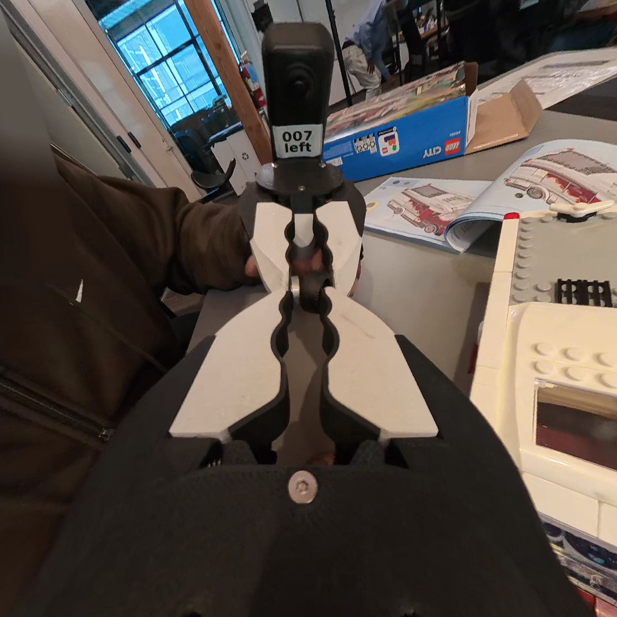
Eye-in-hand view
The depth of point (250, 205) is 192 millimetres.
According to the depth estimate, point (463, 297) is 222 millimetres from the camera.
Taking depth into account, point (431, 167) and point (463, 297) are 284 millimetres apart.
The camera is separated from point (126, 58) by 3658 millimetres.
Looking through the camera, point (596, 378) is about 85 millimetres away.
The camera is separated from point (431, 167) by 404 millimetres.
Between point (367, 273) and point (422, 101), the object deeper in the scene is point (422, 101).
